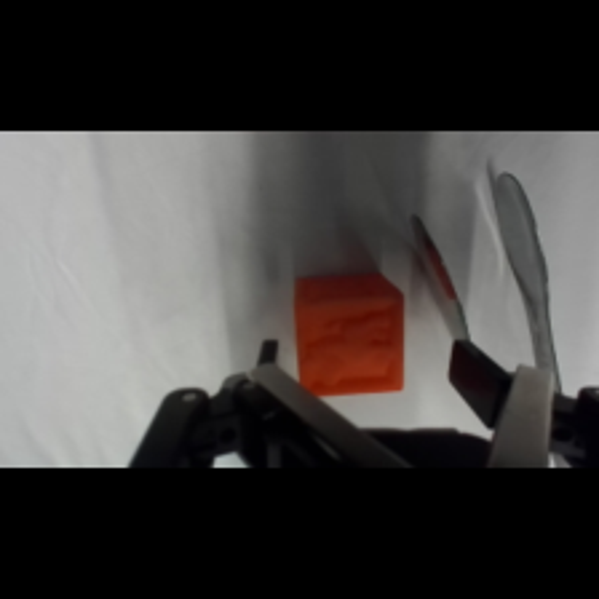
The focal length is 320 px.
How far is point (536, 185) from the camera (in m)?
0.20
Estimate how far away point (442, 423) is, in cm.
23.6
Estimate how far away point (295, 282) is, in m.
0.21
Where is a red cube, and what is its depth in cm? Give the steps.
Pixel: (348, 332)
Edge pixels: (298, 334), (402, 334)
Size in the image = 402 − 298 = 104 px
True size ≈ 5.4 cm
Distance = focal length × true size ÷ size in the image = 320 × 5.4 ÷ 104 = 16.6 cm
